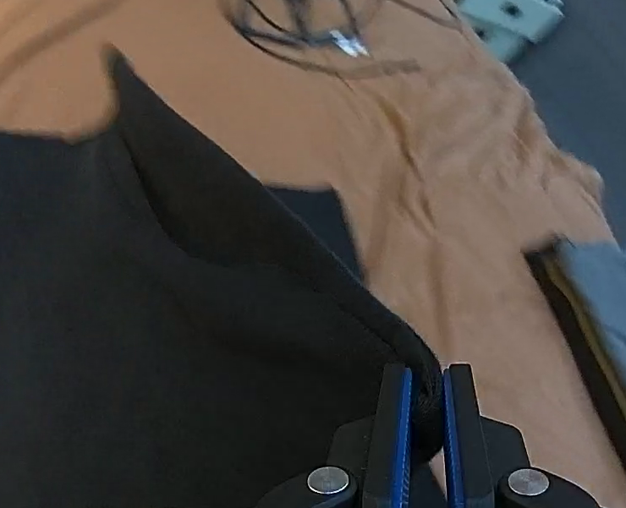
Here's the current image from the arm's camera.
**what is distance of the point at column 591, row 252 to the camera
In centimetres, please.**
Maybe 51.5 centimetres.

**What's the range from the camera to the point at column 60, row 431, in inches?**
The point at column 60, row 431 sits about 9.3 inches away.

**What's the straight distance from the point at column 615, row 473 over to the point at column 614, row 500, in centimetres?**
Around 3.1 centimetres, point to point.

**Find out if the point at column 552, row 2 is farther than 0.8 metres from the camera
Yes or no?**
yes

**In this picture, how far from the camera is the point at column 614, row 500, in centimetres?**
I'd say 40.6 centimetres.

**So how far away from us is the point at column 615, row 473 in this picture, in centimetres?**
I'd say 42.6 centimetres.

